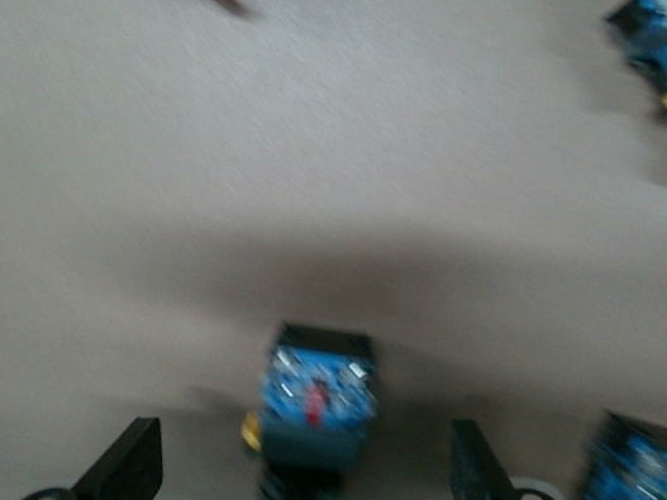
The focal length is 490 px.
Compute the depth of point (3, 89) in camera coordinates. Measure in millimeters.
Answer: Around 170 mm
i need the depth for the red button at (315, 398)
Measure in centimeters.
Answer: Around 16.6 cm
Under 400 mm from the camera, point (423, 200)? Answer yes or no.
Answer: Yes
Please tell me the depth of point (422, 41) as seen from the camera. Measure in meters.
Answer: Around 0.165 m
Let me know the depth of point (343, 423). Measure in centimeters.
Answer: Around 16.6 cm
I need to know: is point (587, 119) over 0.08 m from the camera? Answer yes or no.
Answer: Yes
